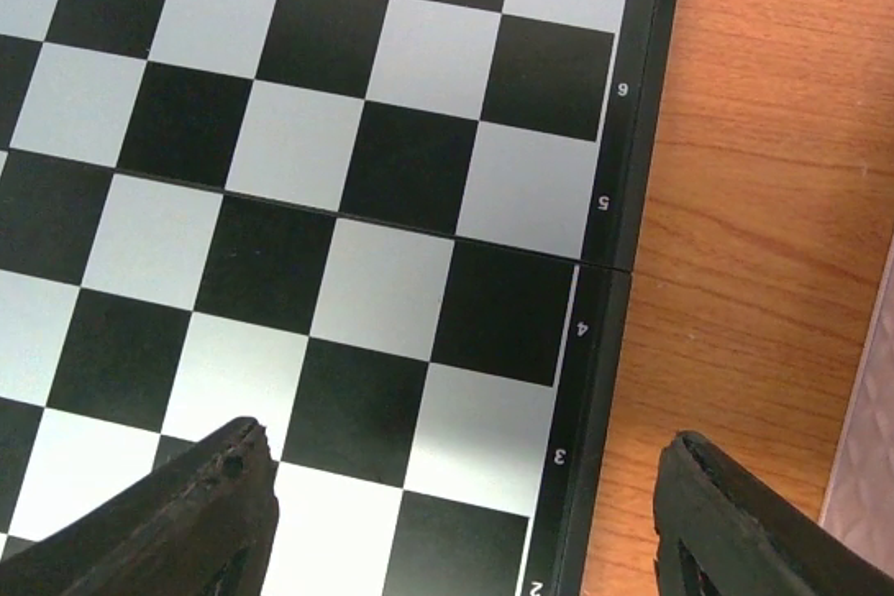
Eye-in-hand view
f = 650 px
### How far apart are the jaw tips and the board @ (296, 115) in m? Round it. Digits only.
0.11

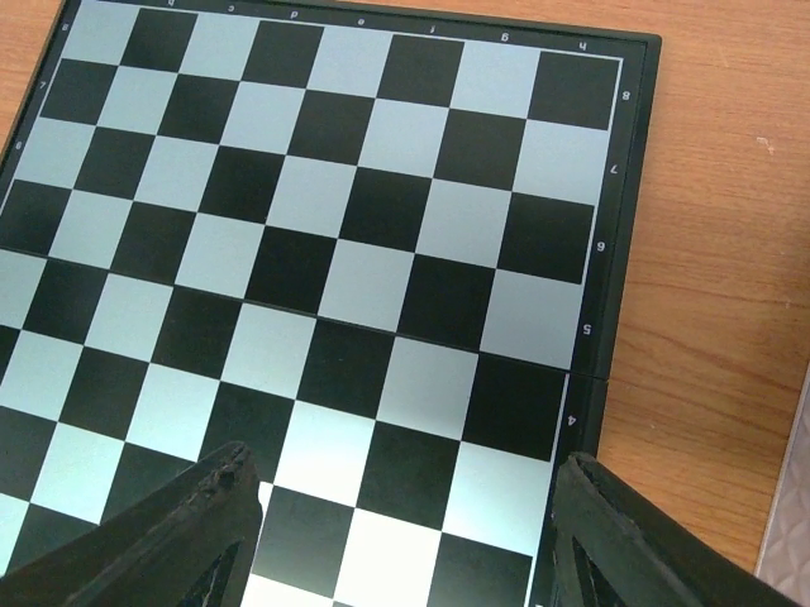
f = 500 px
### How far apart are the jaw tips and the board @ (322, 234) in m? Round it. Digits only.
0.12

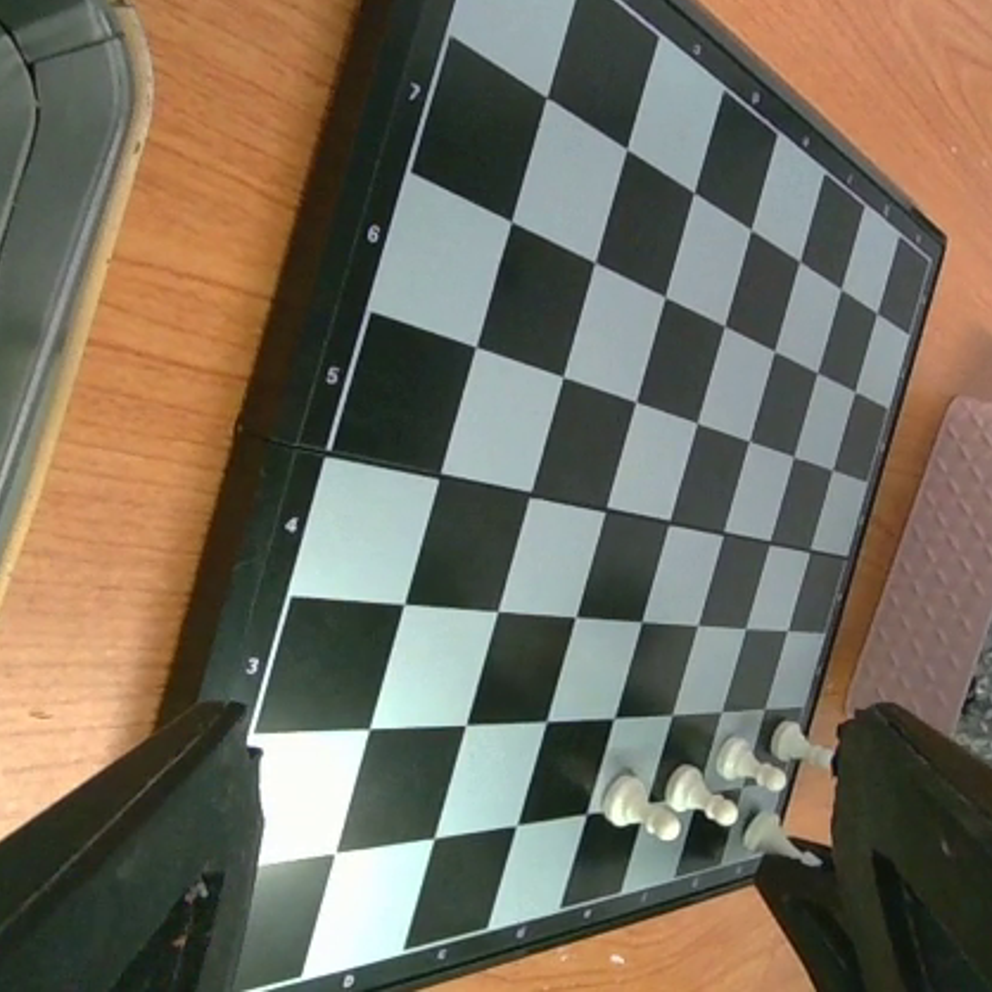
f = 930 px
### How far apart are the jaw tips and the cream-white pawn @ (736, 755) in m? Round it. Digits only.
0.27

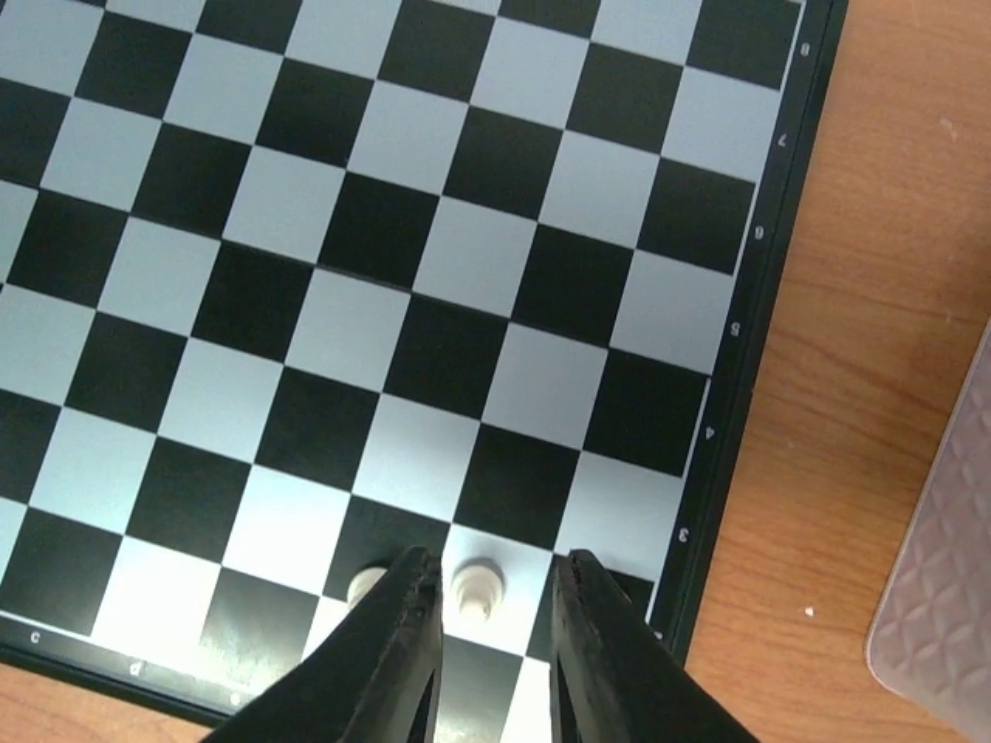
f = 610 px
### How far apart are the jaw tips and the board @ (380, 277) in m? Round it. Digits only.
0.12

